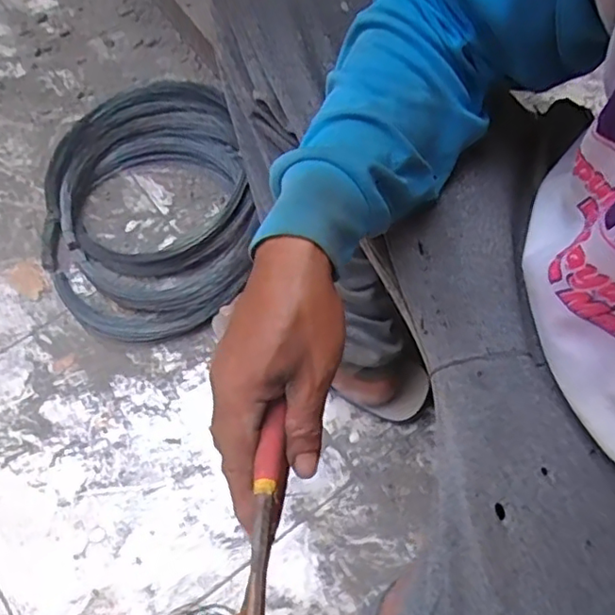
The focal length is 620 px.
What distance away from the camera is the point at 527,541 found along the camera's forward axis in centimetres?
36.3

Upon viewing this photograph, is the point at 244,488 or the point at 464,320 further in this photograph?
the point at 464,320

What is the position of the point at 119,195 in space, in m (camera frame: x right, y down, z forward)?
(-0.260, -0.154, 0.859)

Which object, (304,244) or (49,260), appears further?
(49,260)

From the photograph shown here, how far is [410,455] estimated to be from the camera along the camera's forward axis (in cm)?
73.1

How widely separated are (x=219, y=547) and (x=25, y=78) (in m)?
0.726

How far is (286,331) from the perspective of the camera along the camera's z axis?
32.7 centimetres

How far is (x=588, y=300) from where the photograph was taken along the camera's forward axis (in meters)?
0.357

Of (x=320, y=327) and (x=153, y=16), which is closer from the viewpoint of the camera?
(x=320, y=327)

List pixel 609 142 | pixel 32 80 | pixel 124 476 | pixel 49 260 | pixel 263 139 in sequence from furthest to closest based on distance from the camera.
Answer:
1. pixel 32 80
2. pixel 49 260
3. pixel 124 476
4. pixel 263 139
5. pixel 609 142

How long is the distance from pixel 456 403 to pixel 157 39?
80.7 centimetres

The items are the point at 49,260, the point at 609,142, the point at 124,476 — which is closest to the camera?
the point at 609,142

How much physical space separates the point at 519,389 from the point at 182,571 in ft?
1.518

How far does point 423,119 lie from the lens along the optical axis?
39.6 cm

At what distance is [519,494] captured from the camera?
0.374 metres

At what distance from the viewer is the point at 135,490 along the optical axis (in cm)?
72.1

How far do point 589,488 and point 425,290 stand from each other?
0.162 meters

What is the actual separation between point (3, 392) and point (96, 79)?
48.2 centimetres

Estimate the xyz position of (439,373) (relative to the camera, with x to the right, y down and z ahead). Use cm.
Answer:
(9.1, 4.6, 43.2)

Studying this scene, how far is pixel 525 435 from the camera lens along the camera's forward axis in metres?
0.390

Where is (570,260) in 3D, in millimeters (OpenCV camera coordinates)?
(148, -26, 351)

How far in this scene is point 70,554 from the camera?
2.284 ft

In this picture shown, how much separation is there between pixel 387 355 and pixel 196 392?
251mm
